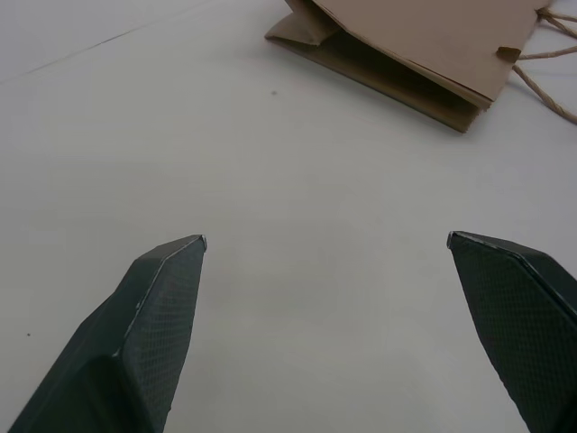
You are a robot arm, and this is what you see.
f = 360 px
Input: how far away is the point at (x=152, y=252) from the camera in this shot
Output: The camera is 3.1 inches from the point at (x=152, y=252).
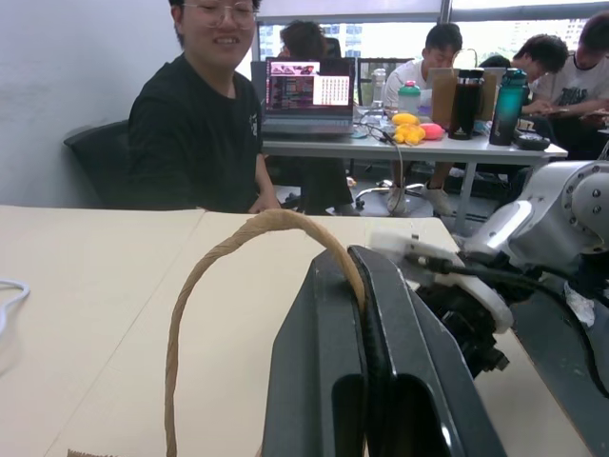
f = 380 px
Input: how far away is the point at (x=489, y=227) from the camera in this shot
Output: The camera is 12.3 inches from the point at (x=489, y=227).
